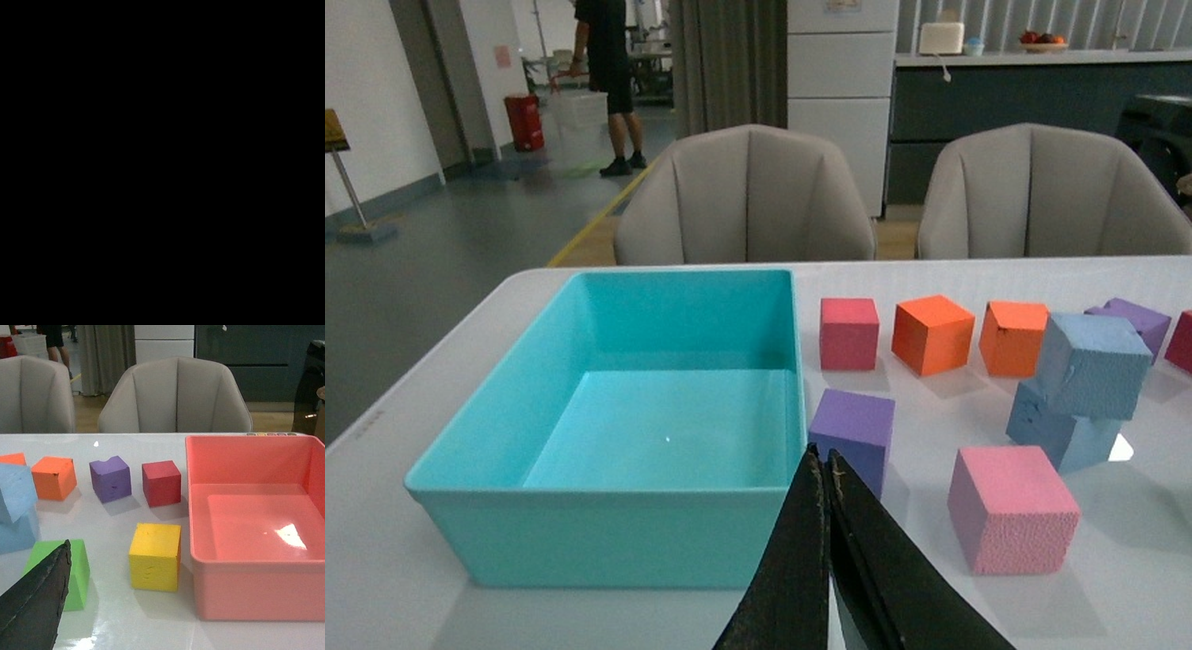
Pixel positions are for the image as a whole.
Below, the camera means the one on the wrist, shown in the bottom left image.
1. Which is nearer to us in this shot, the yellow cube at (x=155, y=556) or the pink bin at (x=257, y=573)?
pink bin
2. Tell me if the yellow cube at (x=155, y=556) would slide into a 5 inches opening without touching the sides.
Yes
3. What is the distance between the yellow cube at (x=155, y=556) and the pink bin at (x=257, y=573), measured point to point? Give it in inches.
5
